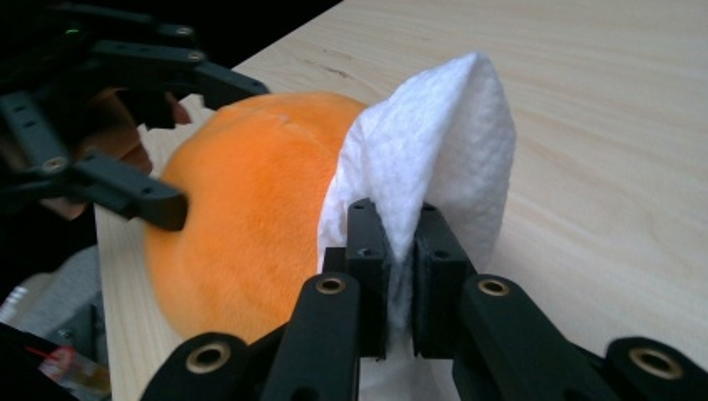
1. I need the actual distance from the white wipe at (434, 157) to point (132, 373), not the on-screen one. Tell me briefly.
approx 205 millimeters
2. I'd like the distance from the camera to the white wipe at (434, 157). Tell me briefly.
81 millimeters or so.
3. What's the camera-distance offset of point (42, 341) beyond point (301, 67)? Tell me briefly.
by 642 millimeters
